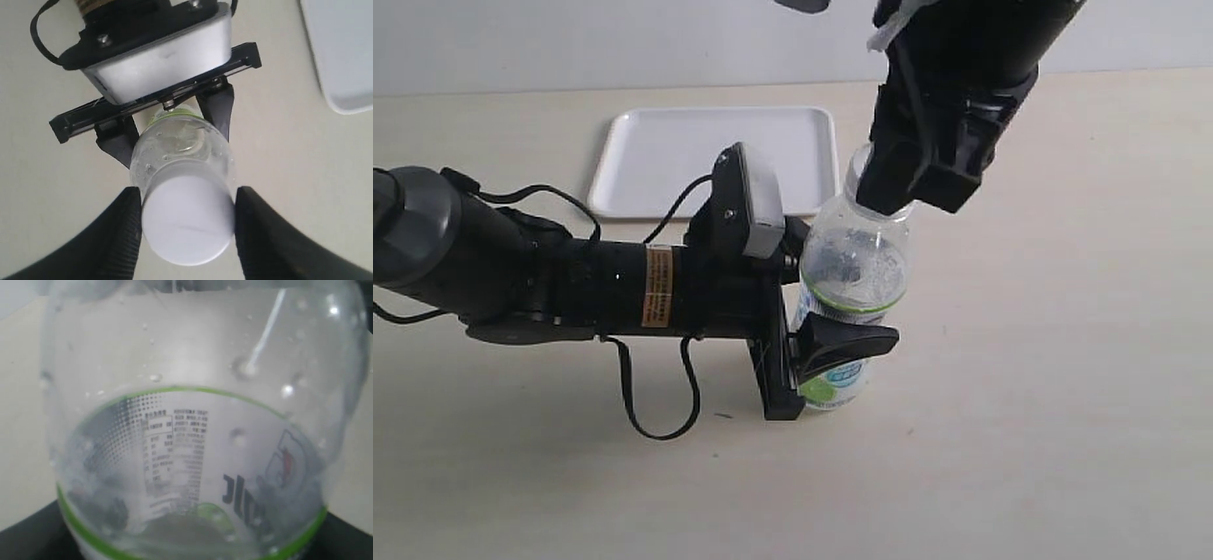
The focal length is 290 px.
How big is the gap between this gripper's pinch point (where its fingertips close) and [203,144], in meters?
0.048

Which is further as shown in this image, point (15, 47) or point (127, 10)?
point (15, 47)

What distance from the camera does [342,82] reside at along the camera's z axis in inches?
14.69

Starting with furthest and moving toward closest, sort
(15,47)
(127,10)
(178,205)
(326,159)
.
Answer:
1. (326,159)
2. (15,47)
3. (127,10)
4. (178,205)

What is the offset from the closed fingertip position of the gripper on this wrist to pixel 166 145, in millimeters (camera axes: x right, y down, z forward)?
(-13, -24, 41)

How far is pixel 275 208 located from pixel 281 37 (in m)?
0.216

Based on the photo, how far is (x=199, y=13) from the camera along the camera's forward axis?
133 millimetres

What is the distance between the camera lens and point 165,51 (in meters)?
0.131

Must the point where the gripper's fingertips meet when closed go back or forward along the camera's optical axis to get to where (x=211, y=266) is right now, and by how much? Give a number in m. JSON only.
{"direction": "back", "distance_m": 0.055}

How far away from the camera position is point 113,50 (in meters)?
0.129

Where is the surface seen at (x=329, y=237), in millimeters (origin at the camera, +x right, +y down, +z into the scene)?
(184, 139, 369)

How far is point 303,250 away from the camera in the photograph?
0.071m

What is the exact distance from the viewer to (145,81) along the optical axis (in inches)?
5.36

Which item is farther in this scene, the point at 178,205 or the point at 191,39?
the point at 191,39

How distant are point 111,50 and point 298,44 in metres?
0.306

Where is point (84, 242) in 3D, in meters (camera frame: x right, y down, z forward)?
(-0.027, 0.030, 0.076)

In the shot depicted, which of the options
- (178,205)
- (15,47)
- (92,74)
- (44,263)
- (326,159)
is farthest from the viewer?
(326,159)

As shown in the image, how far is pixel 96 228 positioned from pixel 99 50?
0.263 ft

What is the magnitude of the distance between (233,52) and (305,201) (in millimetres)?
240

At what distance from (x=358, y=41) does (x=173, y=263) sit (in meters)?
0.409

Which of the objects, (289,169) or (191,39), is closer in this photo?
(191,39)

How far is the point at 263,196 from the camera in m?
0.360

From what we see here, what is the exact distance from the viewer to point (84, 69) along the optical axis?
0.130 meters

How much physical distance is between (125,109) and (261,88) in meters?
0.208

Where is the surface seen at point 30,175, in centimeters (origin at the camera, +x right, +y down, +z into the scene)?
(-17.5, 5.3, 33.0)

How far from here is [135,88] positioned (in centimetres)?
13.7

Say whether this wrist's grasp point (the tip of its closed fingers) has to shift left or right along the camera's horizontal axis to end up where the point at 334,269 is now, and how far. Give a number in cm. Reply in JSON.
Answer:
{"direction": "right", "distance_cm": 3.1}
